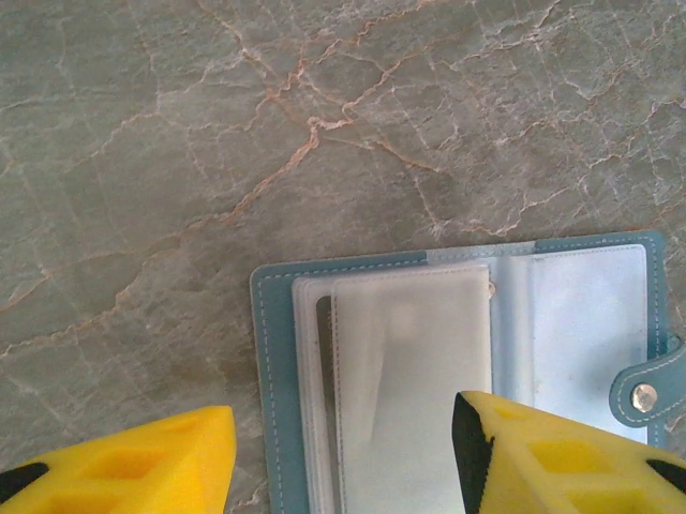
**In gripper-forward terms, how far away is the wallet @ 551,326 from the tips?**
Estimated 57 millimetres.

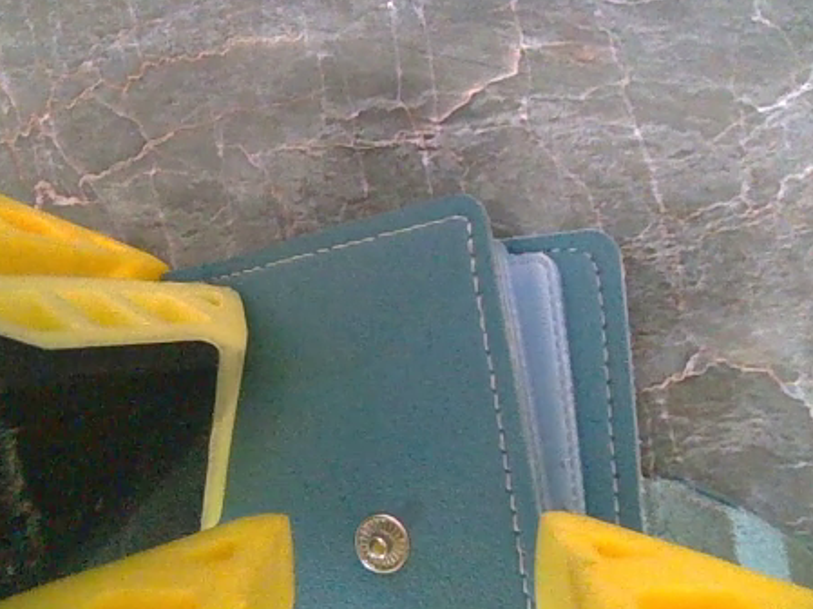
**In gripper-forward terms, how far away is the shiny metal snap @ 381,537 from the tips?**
Estimated 15 millimetres.

